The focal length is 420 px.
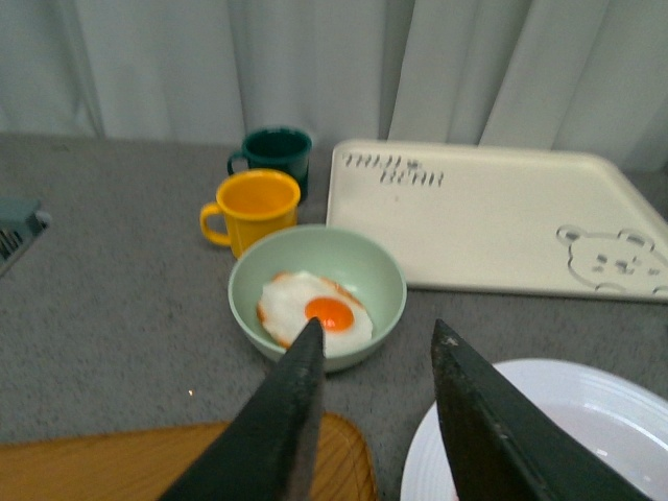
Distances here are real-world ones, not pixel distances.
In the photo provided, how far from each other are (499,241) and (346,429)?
27.9 centimetres

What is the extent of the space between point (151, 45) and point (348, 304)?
1.360 ft

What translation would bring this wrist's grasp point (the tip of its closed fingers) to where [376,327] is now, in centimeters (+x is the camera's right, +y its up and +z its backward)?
(2.4, -3.8, -23.4)

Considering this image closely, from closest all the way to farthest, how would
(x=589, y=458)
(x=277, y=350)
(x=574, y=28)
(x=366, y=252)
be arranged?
(x=589, y=458)
(x=277, y=350)
(x=366, y=252)
(x=574, y=28)

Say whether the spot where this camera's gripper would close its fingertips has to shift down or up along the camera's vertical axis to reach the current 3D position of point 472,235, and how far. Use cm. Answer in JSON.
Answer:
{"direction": "up", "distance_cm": 4.2}

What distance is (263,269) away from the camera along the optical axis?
14.04 inches

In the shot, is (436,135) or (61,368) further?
(436,135)

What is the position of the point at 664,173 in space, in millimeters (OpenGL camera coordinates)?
(469, 118, -585)

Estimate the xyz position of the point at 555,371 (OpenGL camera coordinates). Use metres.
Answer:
(0.159, -0.082, -0.296)

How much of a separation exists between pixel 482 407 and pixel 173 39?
0.567 meters

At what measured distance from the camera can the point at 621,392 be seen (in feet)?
0.928

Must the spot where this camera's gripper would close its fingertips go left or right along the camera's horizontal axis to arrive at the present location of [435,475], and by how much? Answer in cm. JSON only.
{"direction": "right", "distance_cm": 4.9}

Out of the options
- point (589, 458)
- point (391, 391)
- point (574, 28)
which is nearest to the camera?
point (589, 458)

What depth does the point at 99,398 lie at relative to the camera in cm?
30.0

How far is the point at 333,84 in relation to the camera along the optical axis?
53.0 cm

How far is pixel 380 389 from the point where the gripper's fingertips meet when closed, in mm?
229

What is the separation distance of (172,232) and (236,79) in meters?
0.225

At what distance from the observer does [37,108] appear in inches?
22.83

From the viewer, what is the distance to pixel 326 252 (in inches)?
14.78

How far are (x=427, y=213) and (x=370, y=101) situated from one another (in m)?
0.173

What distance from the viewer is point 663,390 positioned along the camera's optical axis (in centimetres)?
32.4

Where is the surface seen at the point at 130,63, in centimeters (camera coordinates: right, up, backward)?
(-25.9, 24.8, -52.9)

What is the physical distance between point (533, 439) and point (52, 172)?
63.0 centimetres

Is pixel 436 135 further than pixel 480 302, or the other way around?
pixel 436 135

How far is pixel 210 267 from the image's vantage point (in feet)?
1.345

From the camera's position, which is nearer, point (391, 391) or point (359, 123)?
point (391, 391)

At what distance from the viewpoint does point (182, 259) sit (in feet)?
1.367
